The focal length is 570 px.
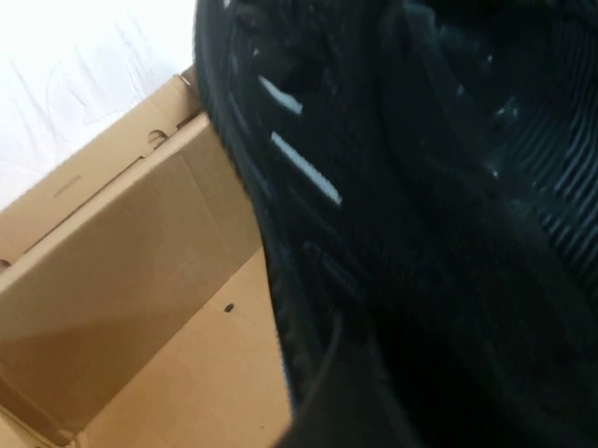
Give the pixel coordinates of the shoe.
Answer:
[392,206]

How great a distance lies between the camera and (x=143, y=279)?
37.4cm

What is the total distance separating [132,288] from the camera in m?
0.370

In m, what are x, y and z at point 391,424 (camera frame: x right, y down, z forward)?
(0.012, 0.023, 0.071)

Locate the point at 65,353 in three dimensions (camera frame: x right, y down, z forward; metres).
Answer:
(-0.140, 0.071, 0.348)

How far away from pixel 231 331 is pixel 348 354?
327mm

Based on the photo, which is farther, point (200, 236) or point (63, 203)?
point (63, 203)

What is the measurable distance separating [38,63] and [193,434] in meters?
0.329

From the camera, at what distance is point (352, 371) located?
3.34 inches

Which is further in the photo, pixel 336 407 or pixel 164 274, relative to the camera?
pixel 164 274

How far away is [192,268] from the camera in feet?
1.326

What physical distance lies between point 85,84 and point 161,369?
0.900 ft

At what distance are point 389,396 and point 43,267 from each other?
286 millimetres

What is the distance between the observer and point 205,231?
40.2 cm

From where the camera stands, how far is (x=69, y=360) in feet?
1.153

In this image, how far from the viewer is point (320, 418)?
7.2 centimetres

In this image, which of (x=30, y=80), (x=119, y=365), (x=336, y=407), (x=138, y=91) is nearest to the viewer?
(x=336, y=407)

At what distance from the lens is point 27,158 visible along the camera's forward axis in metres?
0.497
